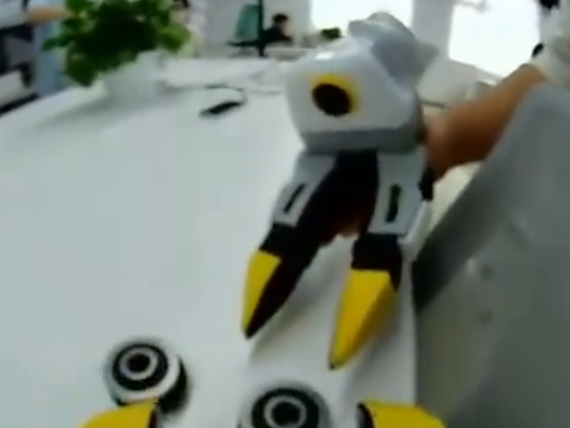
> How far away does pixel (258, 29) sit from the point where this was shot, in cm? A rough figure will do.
approximately 185 cm
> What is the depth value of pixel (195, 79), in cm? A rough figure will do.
approximately 101 cm
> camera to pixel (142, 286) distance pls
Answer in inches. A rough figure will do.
approximately 9 in
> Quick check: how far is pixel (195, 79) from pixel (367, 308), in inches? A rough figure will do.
approximately 41 in
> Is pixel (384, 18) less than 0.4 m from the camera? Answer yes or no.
yes
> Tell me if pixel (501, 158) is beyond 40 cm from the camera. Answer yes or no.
no
